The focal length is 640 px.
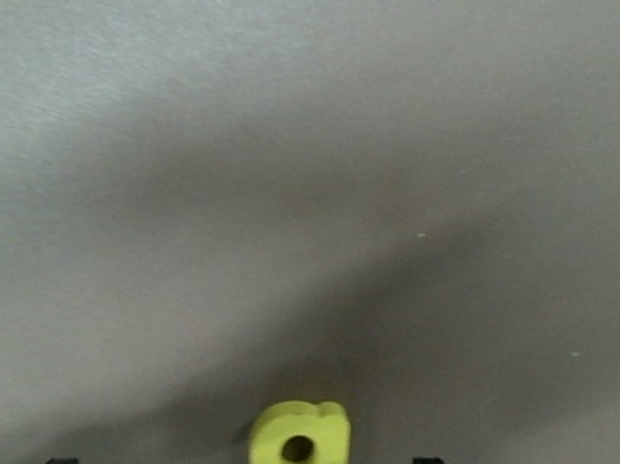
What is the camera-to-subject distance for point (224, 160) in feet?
0.514

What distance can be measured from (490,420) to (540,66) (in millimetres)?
96

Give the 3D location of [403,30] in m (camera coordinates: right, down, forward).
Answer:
(0.023, -0.049, 0.156)

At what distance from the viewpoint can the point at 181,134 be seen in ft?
0.506

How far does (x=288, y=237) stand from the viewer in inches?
6.40

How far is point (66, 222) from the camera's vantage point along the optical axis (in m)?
0.155

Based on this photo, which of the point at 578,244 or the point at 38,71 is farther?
the point at 578,244

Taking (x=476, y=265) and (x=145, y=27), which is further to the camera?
(x=476, y=265)

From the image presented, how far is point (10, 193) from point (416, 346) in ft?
0.364

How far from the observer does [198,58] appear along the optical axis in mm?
151

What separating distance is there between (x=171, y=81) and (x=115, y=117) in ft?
0.053

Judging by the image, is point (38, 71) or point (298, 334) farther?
point (298, 334)

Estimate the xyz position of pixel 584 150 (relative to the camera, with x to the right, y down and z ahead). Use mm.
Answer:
(71, -21, 168)

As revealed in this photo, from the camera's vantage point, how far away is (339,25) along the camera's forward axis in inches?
6.07

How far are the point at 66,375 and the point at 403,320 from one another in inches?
3.52

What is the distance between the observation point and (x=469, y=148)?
164mm

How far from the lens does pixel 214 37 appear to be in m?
0.151

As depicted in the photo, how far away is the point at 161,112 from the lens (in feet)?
0.501

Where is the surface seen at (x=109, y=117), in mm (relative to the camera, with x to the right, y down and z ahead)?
(-48, -27, 151)

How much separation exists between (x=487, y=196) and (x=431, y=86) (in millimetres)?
32

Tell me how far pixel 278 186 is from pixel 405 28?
0.049 m
